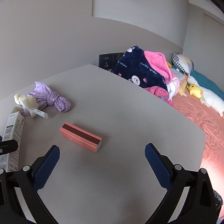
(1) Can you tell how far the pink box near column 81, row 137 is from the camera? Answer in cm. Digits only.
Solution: 14
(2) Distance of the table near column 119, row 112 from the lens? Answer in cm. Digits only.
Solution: 22
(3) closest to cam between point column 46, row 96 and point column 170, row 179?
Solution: point column 170, row 179
